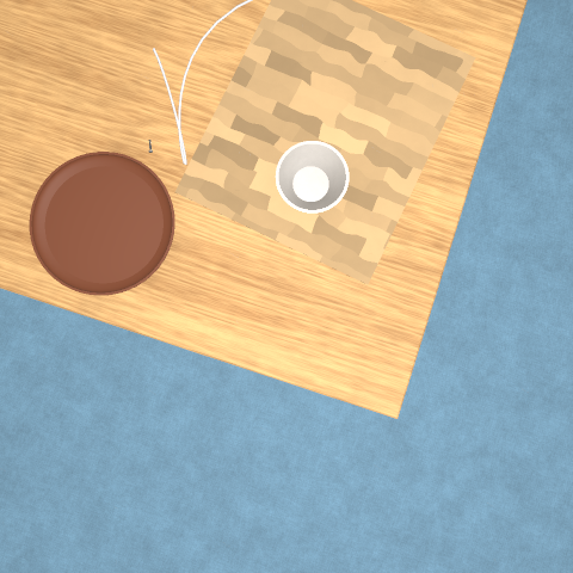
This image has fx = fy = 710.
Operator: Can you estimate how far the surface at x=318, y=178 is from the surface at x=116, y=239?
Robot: 0.283 meters
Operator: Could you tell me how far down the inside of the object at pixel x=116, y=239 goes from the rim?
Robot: 0.011 meters
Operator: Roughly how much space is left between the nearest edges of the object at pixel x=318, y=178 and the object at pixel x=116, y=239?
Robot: 0.143 meters
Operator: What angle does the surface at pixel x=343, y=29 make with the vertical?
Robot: 90 deg
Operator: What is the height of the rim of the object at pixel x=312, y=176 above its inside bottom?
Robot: 0.041 meters
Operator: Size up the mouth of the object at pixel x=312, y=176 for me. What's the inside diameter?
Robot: 0.087 meters
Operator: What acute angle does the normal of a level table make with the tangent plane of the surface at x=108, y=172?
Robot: 89 deg
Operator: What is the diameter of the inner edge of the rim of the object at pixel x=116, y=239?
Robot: 0.187 meters
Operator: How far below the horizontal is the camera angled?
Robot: 85 deg
